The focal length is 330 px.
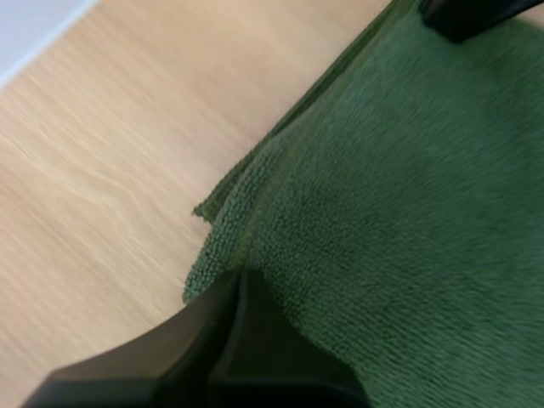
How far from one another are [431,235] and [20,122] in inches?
9.21

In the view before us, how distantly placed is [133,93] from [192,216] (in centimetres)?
8.4

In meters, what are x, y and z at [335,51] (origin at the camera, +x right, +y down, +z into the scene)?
(0.034, -0.090, 0.196)

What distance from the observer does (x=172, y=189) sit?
180 millimetres

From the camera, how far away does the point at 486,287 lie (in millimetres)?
147

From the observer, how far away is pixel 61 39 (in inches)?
8.05

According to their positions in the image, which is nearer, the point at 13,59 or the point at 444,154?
the point at 444,154

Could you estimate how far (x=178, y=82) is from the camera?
0.640ft

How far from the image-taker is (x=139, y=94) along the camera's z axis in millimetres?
194

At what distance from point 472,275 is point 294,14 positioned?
0.177 meters

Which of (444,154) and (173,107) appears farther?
(173,107)

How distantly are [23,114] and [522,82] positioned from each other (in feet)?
0.915

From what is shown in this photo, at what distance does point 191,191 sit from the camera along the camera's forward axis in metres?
0.179

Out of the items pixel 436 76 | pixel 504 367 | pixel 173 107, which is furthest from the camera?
pixel 173 107

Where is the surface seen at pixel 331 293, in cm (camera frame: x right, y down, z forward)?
(2.3, 4.0, 14.3)

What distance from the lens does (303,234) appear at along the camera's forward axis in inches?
5.88

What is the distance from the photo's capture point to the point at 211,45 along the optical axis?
20.0 centimetres

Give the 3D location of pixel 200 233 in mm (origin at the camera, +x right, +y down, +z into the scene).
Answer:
(-41, 17, 173)

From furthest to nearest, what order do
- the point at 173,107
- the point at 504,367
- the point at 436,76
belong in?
the point at 173,107, the point at 436,76, the point at 504,367

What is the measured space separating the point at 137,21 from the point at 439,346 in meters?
0.245

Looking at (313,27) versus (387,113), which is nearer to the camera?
(387,113)

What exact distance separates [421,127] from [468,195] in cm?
4.0

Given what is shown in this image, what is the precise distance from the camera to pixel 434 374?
0.137 meters
